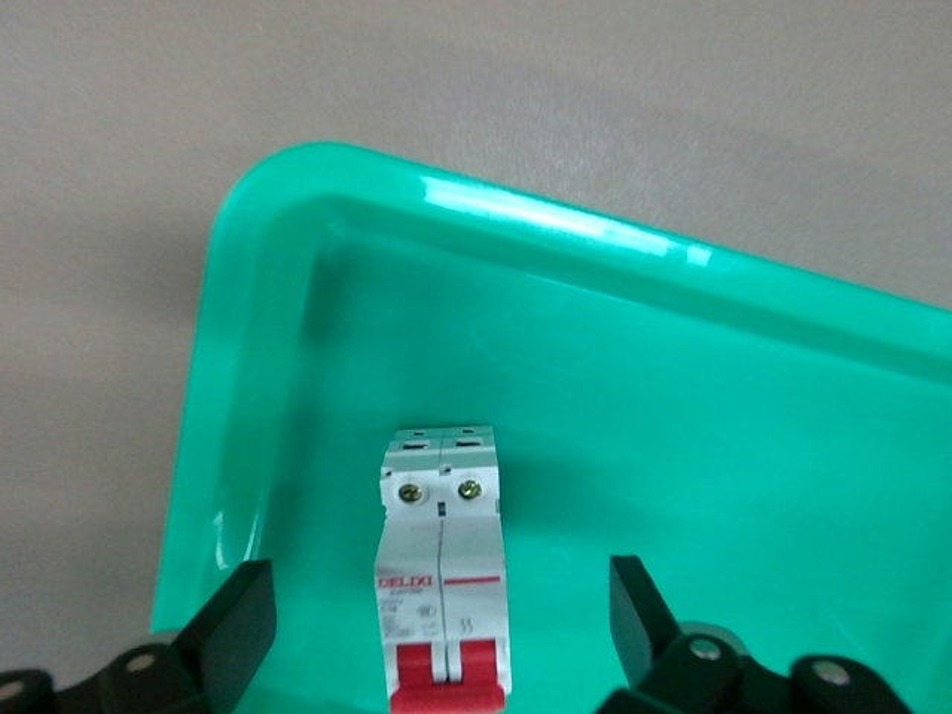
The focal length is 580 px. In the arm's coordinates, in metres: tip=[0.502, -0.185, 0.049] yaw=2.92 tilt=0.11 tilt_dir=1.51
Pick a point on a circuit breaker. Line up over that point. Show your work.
Circuit breaker: at (442, 574)
Spot straight below the gripper: (441, 568)
Error right in the image ≈ 0.000 m
Error up in the image ≈ 0.004 m
Image right, in the arm's axes = (cos(yaw), sin(yaw)) = (cos(2.92), sin(2.92)) = (-0.976, 0.220)
Image up, in the arm's axes = (-sin(yaw), cos(yaw)) = (-0.220, -0.976)
Move = error right × image right + error up × image up = 0.000 × (-0.976, 0.220) + 0.004 × (-0.220, -0.976) = (-0.001, -0.004) m
Goal = tip + move = (0.502, -0.185) + (-0.001, -0.004) = (0.501, -0.189) m
Length of the move = √((-0.001)² + (-0.004)²) = 0.004 m
Already lined up (within 0.02 m)? 0.004 < 0.02, so yes
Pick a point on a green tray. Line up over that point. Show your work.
Green tray: at (671, 448)
Spot straight below the gripper: (441, 568)
Error right in the image ≈ 0.084 m
Error up in the image ≈ 0.014 m
Image right, in the arm's axes = (cos(yaw), sin(yaw)) = (cos(2.92), sin(2.92)) = (-0.976, 0.220)
Image up, in the arm's axes = (-sin(yaw), cos(yaw)) = (-0.220, -0.976)
Move = error right × image right + error up × image up = 0.084 × (-0.976, 0.220) + 0.014 × (-0.220, -0.976) = (-0.085, 0.005) m
Goal = tip + move = (0.502, -0.185) + (-0.085, 0.005) = (0.417, -0.180) m
Length of the move = √((-0.085)² + 0.005²) = 0.085 m
Already lined up (within 0.02 m)? 0.085 ≥ 0.02, so no
